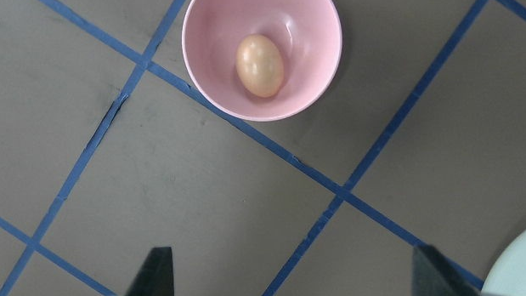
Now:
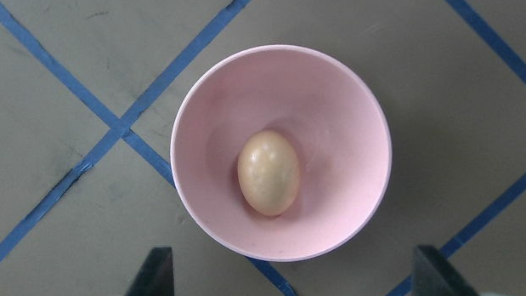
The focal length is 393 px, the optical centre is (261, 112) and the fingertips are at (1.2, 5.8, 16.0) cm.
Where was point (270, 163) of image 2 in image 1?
[258, 56]
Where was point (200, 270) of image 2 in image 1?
[224, 159]
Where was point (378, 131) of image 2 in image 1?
[329, 12]
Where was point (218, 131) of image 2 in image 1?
[217, 45]
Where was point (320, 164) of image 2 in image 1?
[297, 53]
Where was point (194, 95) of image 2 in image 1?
[190, 14]
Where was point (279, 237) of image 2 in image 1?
[275, 109]
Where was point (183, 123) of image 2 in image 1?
[188, 39]
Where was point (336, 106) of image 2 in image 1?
[298, 5]
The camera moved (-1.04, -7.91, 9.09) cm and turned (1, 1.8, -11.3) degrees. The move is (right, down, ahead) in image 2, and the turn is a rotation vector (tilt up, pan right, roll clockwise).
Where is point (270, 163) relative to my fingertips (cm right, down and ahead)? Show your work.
Same point in image 1: (258, 56)
Lens distortion: small
With the camera's turn undone = (258, 56) rotated by (-1, -1.8, 11.3) degrees = (256, 62)
Shift in y = 62 - 163 = -101 px
Pixels from centre = 62 - 112 = -50 px
Depth = (focal length * move down - pixels from centre * move ahead) / shift = (393 * (-7.91) - (-50) * 9.09) / (-101) = (-3108.63 - (-454.5)) / (-101) = -2654.13 / (-101) = 26.3 cm
Right of the camera = (x - centre x) * depth / focal length = (270 - 261) * 26.3 / 393 = 0.6 cm
Down from the camera = (y - centre y) * depth / focal length = (163 - 112) * 26.3 / 393 = 3.4 cm
Offset = (right, down, depth) - fingertips = (0.6, 3.4, 26.3) - (1.2, 5.8, 16.0) = (-0.6, -2.4, 10.3) cm
If I closed now, would that point be between the fingertips? no
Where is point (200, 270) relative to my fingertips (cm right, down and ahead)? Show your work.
Same point in image 1: (224, 159)
Lens distortion: small
With the camera's turn undone = (224, 159) rotated by (-1, -1.8, 11.3) degrees = (202, 157)
Shift in y = 157 - 270 = -113 px
Pixels from centre = 157 - 112 = 45 px
Depth = (focal length * move down - pixels from centre * move ahead) / shift = (393 * (-7.91) - 45 * 9.09) / (-113) = (-3108.63 - 409.05) / (-113) = -3517.68 / (-113) = 31.1 cm
Right of the camera = (x - centre x) * depth / focal length = (200 - 261) * 31.1 / 393 = -4.8 cm
Down from the camera = (y - centre y) * depth / focal length = (270 - 112) * 31.1 / 393 = 12.5 cm
Offset = (right, down, depth) - fingertips = (-4.8, 12.5, 31.1) - (1.2, 5.8, 16.0) = (-6.0, 6.7, 15.1) cm
If I closed now, would that point be between the fingertips? no
